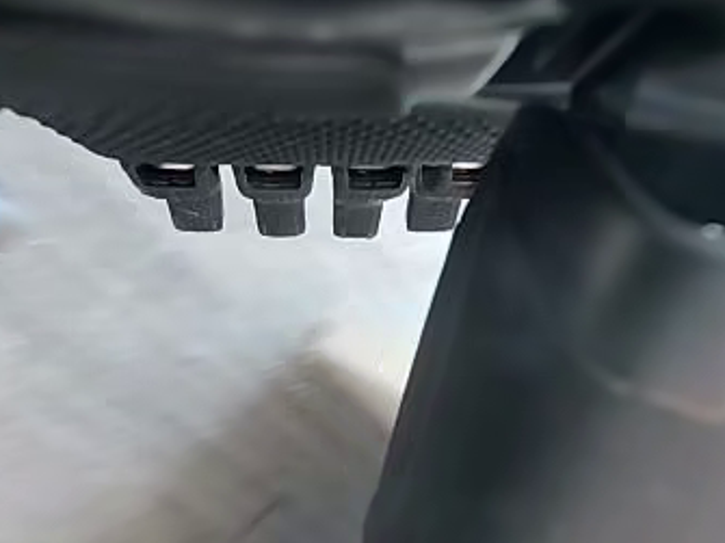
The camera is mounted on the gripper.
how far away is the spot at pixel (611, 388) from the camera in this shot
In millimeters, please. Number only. 49
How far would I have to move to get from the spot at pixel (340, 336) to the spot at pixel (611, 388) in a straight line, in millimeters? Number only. 800
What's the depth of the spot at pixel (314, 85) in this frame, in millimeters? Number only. 54
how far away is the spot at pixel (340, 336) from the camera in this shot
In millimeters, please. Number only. 843
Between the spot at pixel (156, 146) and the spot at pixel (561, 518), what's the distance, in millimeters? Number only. 59
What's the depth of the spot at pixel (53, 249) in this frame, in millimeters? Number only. 611
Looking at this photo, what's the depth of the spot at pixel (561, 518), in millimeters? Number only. 51
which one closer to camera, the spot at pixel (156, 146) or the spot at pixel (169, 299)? spot at pixel (156, 146)
